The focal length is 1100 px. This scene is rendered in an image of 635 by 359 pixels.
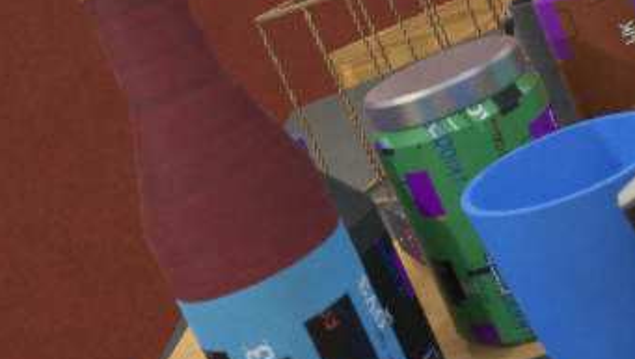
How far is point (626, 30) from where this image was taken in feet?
1.58

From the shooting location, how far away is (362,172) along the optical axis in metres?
0.90

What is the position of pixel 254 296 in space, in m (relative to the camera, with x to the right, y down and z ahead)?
(-0.019, 0.036, 0.346)

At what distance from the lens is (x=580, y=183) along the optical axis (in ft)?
1.32

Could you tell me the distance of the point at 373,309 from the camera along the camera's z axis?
0.37m

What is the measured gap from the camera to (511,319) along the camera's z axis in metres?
0.48

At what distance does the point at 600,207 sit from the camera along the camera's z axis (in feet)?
1.09

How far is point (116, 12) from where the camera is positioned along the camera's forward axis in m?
0.34

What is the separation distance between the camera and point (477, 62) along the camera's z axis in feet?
1.52

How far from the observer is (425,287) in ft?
1.98
